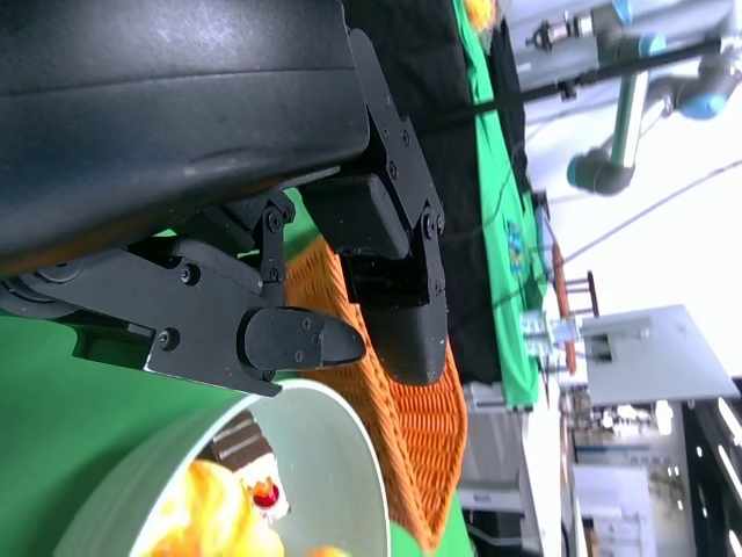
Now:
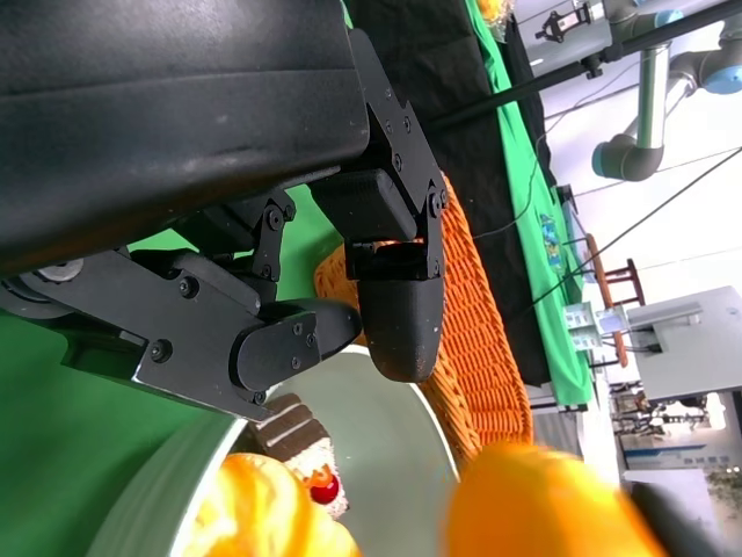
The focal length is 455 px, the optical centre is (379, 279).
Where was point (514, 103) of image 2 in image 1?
[493, 113]
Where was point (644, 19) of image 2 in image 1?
[628, 41]
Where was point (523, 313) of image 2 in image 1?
[481, 317]
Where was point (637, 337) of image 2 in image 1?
[591, 344]
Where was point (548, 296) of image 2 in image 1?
[507, 302]
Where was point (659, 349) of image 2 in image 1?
[609, 358]
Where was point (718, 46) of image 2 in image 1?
[697, 73]
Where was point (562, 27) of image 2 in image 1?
[552, 38]
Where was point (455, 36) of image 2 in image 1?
[441, 41]
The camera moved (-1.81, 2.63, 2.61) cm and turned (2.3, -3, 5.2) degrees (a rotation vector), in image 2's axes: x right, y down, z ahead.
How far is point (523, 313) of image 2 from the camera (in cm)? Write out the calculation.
Match in image 1: (481, 317)
Lens distortion: small
Without the rotation = (481, 317) rotated by (-2.3, 3, -5.2) degrees = (511, 325)
Shift in x = 511 - 523 = -12 px
Pixels from centre = 511 - 379 = 132 px
Depth = (focal length · move right - pixels from centre · move ahead) / shift = (455 · (-1.81) - 132 · 2.61) / (-12) = (-823.55 - 344.52) / (-12) = -1168.07 / (-12) = 97.3 cm
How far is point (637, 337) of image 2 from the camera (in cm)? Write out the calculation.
Match in image 1: (591, 344)
Lens distortion: small
Without the rotation = (591, 344) rotated by (-2.3, 3, -5.2) degrees = (628, 343)
Shift in x = 628 - 637 = -9 px, too small to triangulate
Depth by eye ≈ 142.6 cm
